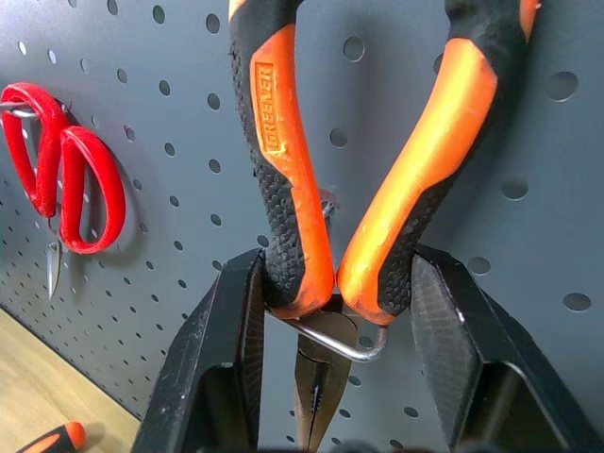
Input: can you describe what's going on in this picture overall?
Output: a grey pegboard with round holes has tools hanging on it, seen from a gripper's camera. the black gripper jaws are around a pair of pliers with orange and black handles, and red-handled scissors hang off to the left. there's a light wooden surface at the bottom left with part of another orange and black handle on it.
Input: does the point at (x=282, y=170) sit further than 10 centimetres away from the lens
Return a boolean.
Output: false
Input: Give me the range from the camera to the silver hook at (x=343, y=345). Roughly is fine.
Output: 9 centimetres
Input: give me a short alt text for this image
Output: black gripper jaws around orange and black pliers on a grey pegboard, with red scissors hanging nearby.
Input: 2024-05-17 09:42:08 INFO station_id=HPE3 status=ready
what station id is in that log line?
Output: HPE3
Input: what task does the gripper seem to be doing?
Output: taking pliers off a pegboard or hanging them up
